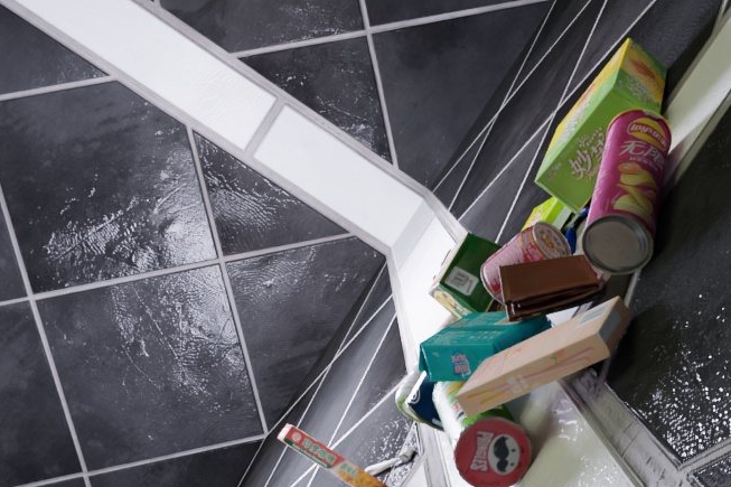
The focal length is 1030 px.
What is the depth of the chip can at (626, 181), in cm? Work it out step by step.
Edges: (648, 111), (609, 274)
Physical size parallel to the image plane ≈ 16.9 cm
Size in the image = √((648 - 609)² + (274 - 111)²) = 168 px
Distance from the camera = focal length × physical size / size in the image = 1030 × 16.9 / 168 = 103.6 cm
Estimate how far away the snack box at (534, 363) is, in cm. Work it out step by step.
Edges: (457, 400), (631, 316)
Physical size parallel to the image plane ≈ 17.4 cm
Size in the image = √((631 - 457)² + (400 - 316)²) = 193 px
Distance from the camera = focal length × physical size / size in the image = 1030 × 17.4 / 193 = 92.9 cm
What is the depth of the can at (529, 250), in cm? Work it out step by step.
Edges: (484, 287), (562, 232)
Physical size parallel to the image plane ≈ 11.2 cm
Size in the image = √((562 - 484)² + (287 - 232)²) = 95 px
Distance from the camera = focal length × physical size / size in the image = 1030 × 11.2 / 95 = 121.4 cm
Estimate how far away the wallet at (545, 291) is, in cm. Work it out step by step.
Edges: (502, 297), (604, 276)
Physical size parallel to the image plane ≈ 11.0 cm
Size in the image = √((604 - 502)² + (297 - 276)²) = 104 px
Distance from the camera = focal length × physical size / size in the image = 1030 × 11.0 / 104 = 108.9 cm
